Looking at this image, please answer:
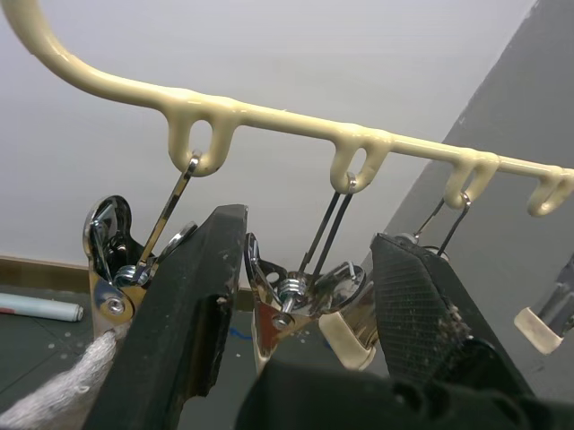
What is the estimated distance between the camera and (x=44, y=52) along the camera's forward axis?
8.8 centimetres

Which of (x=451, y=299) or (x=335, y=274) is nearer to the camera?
(x=451, y=299)

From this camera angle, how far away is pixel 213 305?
2.57 inches

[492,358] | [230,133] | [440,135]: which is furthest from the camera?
[440,135]

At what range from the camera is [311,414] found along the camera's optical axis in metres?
0.048

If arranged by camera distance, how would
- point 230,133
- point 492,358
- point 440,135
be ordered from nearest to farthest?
1. point 492,358
2. point 230,133
3. point 440,135

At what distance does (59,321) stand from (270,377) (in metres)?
0.872

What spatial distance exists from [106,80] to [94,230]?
0.172 feet

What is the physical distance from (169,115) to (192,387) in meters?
0.080

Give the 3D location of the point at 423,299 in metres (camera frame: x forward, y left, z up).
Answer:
(0.075, -0.030, -0.018)

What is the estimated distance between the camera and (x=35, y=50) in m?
0.088

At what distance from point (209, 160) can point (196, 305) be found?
7.3 centimetres

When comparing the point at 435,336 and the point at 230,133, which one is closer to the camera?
the point at 435,336

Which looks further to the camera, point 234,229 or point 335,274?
point 335,274

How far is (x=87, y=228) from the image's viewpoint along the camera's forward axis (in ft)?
0.416

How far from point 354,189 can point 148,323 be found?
107 millimetres

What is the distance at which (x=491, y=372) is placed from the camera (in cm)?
6.4

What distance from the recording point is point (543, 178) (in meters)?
0.180

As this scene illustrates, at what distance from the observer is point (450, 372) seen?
6.6cm

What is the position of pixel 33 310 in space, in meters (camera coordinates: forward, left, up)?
(0.733, 0.528, -0.202)

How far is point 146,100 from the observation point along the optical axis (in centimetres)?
10.6

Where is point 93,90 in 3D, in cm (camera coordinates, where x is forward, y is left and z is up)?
(10.1, 5.6, 3.6)

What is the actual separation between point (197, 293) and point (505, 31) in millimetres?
965
